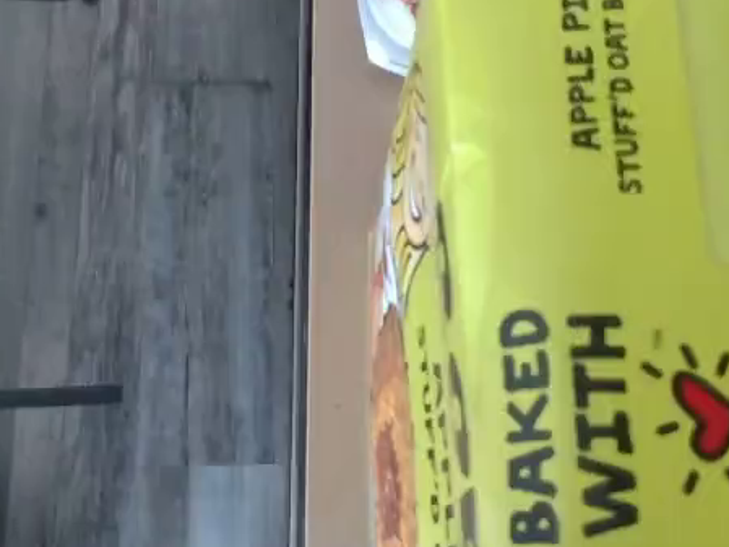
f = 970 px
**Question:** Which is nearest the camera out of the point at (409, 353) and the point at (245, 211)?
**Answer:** The point at (409, 353).

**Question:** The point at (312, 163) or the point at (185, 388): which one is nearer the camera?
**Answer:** The point at (312, 163).

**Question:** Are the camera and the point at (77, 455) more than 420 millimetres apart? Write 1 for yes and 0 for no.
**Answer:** 1

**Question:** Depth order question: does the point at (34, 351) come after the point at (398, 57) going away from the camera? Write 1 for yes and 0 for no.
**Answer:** 1

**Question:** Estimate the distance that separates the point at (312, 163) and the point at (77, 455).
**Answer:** Approximately 746 millimetres.

